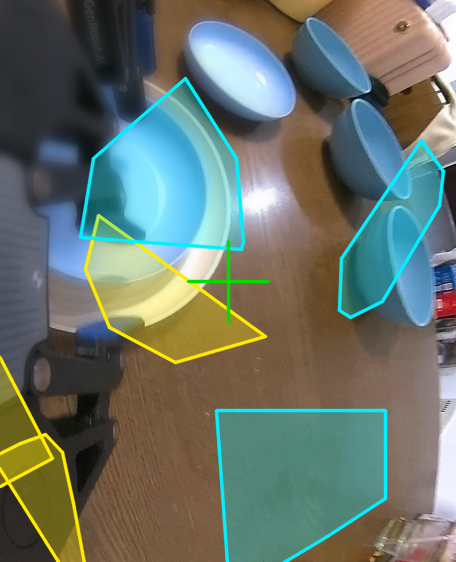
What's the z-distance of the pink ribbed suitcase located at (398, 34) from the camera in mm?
Close to 409 millimetres.
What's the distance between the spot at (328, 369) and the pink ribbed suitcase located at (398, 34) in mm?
Best guess: 595 millimetres.
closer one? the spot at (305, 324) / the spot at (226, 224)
Closer: the spot at (226, 224)
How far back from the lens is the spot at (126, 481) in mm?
Estimated at 189 millimetres.
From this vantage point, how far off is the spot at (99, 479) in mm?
The spot at (99, 479) sits about 178 millimetres away.
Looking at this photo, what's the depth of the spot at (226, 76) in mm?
Around 319 millimetres.
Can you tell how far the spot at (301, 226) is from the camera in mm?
348 millimetres from the camera.
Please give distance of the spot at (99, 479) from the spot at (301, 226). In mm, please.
The distance is about 308 millimetres.
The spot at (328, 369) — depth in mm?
It's 333 millimetres away.
